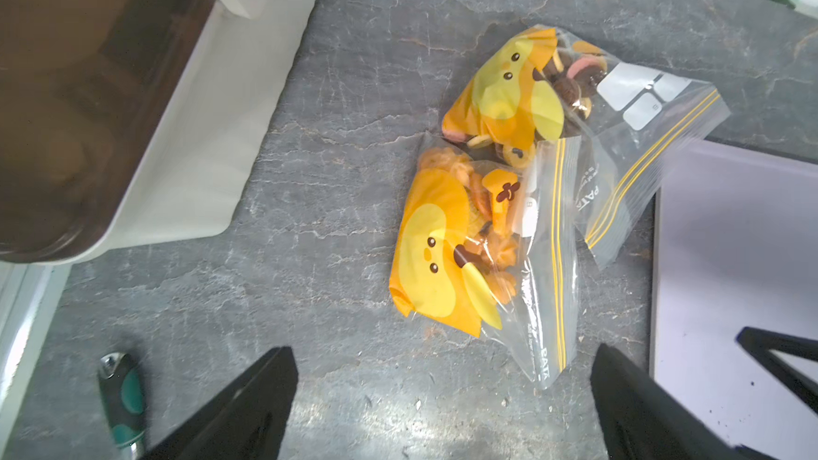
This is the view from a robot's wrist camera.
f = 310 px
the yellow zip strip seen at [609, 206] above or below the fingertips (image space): above
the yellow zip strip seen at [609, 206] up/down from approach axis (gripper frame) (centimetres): 3 down
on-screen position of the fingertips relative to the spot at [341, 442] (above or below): above
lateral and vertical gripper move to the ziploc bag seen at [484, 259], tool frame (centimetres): 3 right, 7 down
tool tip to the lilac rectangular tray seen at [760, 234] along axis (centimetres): 23
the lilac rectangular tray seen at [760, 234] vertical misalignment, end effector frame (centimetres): 11 down
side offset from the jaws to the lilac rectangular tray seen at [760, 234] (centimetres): 36 right
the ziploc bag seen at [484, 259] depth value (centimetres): 25
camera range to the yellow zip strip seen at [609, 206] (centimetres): 25
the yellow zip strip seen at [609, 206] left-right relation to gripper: right
